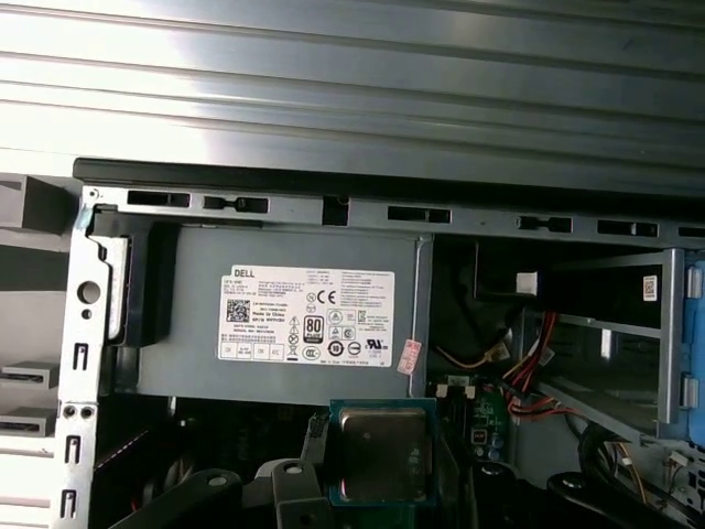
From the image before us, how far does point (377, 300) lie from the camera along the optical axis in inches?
7.69

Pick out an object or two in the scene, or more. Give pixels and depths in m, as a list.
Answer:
- cpu (383, 447): 0.145 m
- grey power-supply box (197, 287): 0.194 m

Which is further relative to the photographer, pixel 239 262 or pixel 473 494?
pixel 239 262

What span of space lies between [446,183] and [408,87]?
0.206 meters

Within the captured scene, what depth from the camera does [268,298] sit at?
0.638 ft

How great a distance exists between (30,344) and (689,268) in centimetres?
43.7

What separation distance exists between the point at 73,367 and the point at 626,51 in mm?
449

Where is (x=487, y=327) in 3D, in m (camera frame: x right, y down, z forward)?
(0.109, 0.044, 0.348)

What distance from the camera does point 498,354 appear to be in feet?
1.130

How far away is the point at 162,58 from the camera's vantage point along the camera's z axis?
35.7 cm

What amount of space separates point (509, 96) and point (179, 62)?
0.274m

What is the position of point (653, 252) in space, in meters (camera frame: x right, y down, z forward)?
(0.148, -0.010, 0.211)

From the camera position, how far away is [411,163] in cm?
35.5

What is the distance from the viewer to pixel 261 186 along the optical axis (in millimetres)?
185

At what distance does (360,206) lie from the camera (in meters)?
0.186

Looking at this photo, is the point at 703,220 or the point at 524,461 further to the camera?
the point at 524,461

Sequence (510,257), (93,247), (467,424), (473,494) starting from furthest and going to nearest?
(467,424) → (510,257) → (93,247) → (473,494)

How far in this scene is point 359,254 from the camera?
0.641 ft
